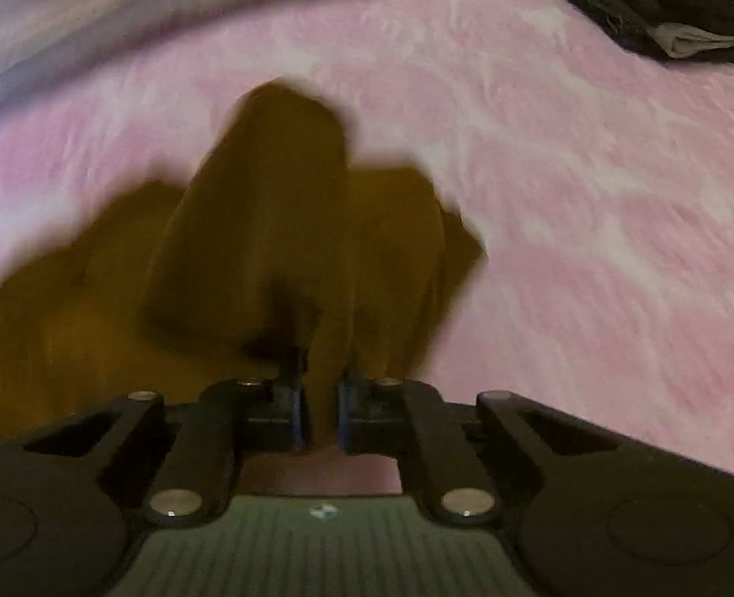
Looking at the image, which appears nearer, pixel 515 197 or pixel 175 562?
pixel 175 562

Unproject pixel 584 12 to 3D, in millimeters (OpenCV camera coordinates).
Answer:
(309, -378, 561)

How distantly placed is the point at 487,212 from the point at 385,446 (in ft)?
1.008

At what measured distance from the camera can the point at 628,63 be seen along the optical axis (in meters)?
0.512

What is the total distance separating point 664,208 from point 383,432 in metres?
0.412

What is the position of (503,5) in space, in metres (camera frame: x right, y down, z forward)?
(0.184, -0.367, 0.546)

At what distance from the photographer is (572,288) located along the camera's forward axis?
1.139 ft

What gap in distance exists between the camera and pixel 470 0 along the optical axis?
0.544m

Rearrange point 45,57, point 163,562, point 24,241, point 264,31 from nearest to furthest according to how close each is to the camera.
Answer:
point 163,562 → point 24,241 → point 45,57 → point 264,31

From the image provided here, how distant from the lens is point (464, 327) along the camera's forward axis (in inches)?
12.88

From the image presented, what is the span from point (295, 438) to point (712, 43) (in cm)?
76.1

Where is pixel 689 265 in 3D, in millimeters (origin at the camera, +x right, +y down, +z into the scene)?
(276, -20, 364)

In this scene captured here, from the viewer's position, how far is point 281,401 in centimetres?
10.3

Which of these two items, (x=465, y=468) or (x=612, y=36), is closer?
(x=465, y=468)

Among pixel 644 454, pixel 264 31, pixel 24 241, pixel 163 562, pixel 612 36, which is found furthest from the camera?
pixel 612 36

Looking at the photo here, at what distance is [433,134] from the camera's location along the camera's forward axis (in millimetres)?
421

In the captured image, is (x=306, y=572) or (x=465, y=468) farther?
(x=465, y=468)

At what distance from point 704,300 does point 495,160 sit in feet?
0.719

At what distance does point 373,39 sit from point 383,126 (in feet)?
0.449

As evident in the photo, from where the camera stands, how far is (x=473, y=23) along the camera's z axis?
517 mm

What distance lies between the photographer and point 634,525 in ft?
0.185

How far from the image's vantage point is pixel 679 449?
28.4cm

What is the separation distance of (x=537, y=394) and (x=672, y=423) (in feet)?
0.351
